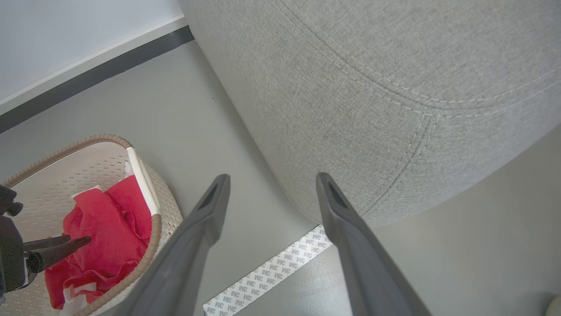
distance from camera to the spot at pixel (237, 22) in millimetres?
approximately 184mm
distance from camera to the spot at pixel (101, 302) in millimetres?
approximately 234mm
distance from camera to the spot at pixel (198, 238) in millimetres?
approximately 75mm
